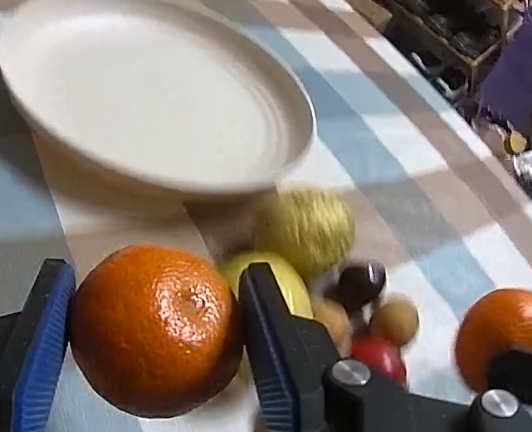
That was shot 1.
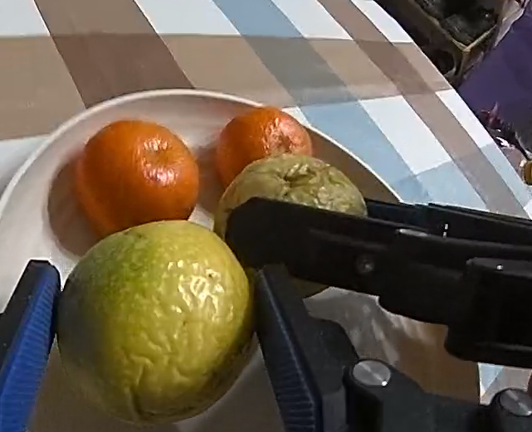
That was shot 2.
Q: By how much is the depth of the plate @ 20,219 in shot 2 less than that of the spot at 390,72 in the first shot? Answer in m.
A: 0.373 m
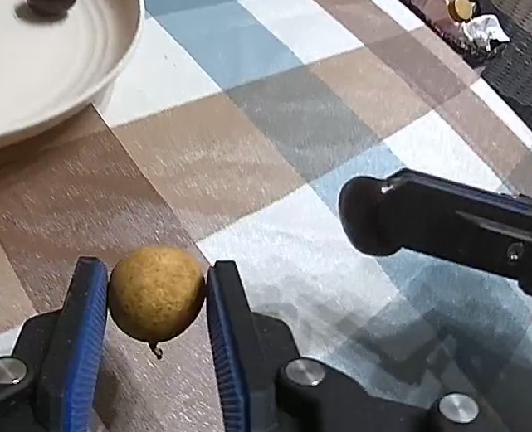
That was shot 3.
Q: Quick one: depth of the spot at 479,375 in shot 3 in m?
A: Around 0.210 m
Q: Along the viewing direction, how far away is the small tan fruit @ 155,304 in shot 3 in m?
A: Around 0.119 m
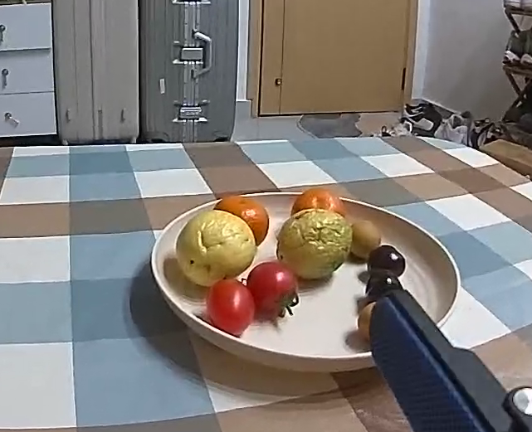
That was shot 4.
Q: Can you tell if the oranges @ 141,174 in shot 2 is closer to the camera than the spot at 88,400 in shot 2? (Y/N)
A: N
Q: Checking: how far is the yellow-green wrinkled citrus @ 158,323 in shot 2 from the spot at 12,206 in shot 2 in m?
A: Around 0.065 m
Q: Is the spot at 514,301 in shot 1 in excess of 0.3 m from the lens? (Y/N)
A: N
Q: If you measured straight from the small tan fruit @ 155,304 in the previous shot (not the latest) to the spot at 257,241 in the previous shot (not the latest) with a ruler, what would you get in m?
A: Around 0.090 m
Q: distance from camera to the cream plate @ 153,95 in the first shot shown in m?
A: Around 0.305 m
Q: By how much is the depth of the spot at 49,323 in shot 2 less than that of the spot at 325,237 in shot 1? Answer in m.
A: 0.117 m
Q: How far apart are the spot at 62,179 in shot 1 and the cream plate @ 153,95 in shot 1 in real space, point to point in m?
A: Around 0.096 m
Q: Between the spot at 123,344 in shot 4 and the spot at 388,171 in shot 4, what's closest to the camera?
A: The spot at 123,344 in shot 4
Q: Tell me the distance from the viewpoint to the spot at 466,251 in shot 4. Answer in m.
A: Around 0.399 m
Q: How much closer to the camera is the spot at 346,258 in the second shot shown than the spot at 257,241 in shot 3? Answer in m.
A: 0.079 m
